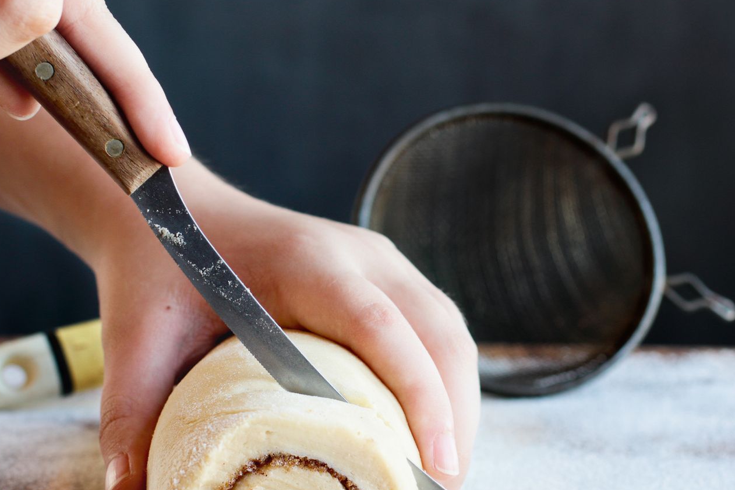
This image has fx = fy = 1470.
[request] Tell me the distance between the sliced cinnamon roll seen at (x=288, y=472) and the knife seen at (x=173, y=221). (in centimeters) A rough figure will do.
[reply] It's about 7 cm.
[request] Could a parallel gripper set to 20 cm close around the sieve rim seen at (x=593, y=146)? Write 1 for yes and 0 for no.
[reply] 1
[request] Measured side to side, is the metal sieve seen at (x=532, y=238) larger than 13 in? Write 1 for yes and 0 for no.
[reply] 0
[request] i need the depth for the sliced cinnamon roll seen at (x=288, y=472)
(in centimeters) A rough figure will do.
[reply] It's roughly 37 cm from the lens.
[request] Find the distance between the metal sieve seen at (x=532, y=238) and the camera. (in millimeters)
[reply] About 727 mm.
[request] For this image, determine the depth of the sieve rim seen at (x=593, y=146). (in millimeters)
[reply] About 649 mm.
